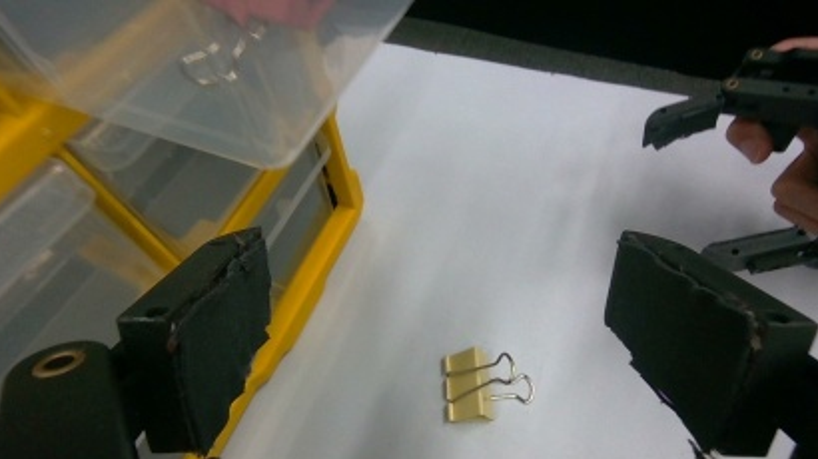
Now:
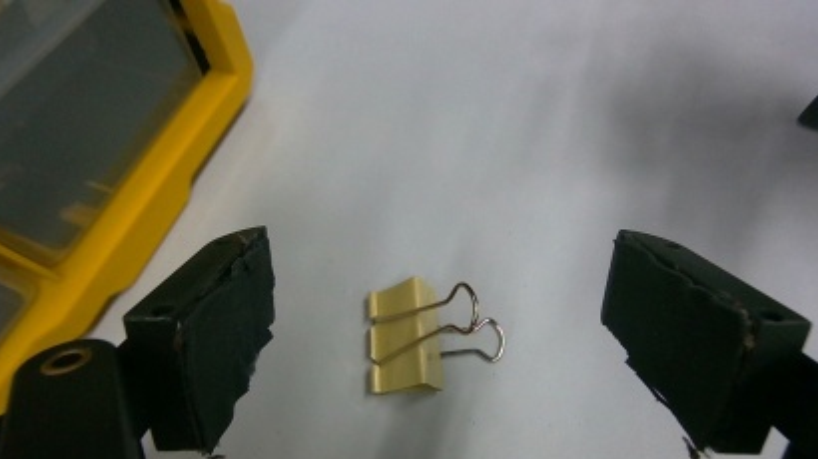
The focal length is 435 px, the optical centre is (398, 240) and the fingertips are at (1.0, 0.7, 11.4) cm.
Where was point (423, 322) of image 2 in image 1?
[481, 376]
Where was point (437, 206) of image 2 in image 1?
[488, 297]
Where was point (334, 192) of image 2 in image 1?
[418, 287]
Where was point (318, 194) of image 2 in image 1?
[407, 288]
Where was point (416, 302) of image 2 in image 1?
[476, 363]
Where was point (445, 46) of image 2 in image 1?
[491, 179]
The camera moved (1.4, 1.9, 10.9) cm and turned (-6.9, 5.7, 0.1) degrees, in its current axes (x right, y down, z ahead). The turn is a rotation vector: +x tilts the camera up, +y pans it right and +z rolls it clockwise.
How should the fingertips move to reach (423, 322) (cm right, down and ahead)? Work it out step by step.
Same point in image 1: (481, 376)
Lens distortion: small
Without the rotation = (481, 376) rotated by (6.9, -5.7, -0.1) degrees = (435, 319)
Parallax in x = 435 - 423 = 12 px
Pixels from centre = 435 - 398 = 37 px
Depth = (focal length · move right - pixels from centre · move ahead) / parallax = (435 · 1.4 - 37 · 10.9) / 12 = (609 - 403.3) / 12 = 205.7 / 12 = 17.1 cm
Right of the camera = (x - centre x) · depth / focal length = (423 - 398) · 17.1 / 435 = 1.0 cm
Down from the camera = (y - centre y) · depth / focal length = (322 - 240) · 17.1 / 435 = 3.2 cm
From the fingertips = (right, down, depth) - fingertips = (1.0, 3.2, 17.1) - (1.0, 0.7, 11.4) = (0.0, 2.5, 5.7) cm
Between the fingers? no
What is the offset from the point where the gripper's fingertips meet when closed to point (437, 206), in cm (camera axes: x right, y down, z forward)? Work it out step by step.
Same point in image 1: (488, 297)
Lens distortion: small
Without the rotation = (488, 297) rotated by (6.9, -5.7, -0.1) degrees = (443, 244)
Parallax in y = 244 - 206 = 38 px
Pixels from centre = 244 - 240 = 4 px
Depth = (focal length · move down - pixels from centre · move ahead) / parallax = (435 · 1.9 - 4 · 10.9) / 38 = (826.5 - 43.6) / 38 = 782.9 / 38 = 20.6 cm
Right of the camera = (x - centre x) · depth / focal length = (437 - 398) · 20.6 / 435 = 1.8 cm
Down from the camera = (y - centre y) · depth / focal length = (206 - 240) · 20.6 / 435 = -1.6 cm
From the fingertips = (right, down, depth) - fingertips = (1.8, -1.6, 20.6) - (1.0, 0.7, 11.4) = (0.8, -2.3, 9.2) cm
Between the fingers? no
